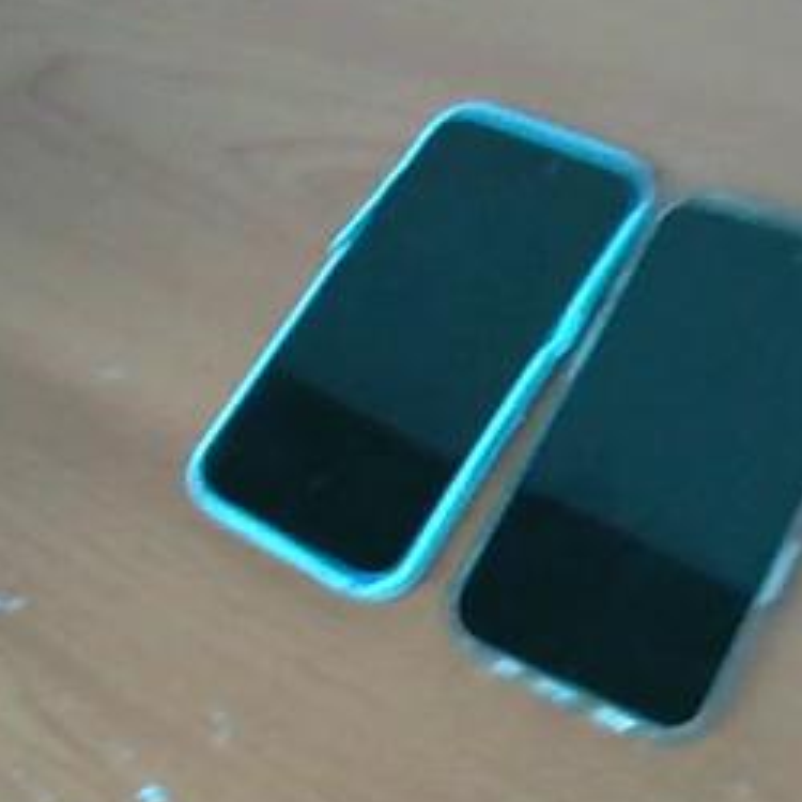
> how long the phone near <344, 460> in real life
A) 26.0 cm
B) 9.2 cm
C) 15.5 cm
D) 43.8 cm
C)
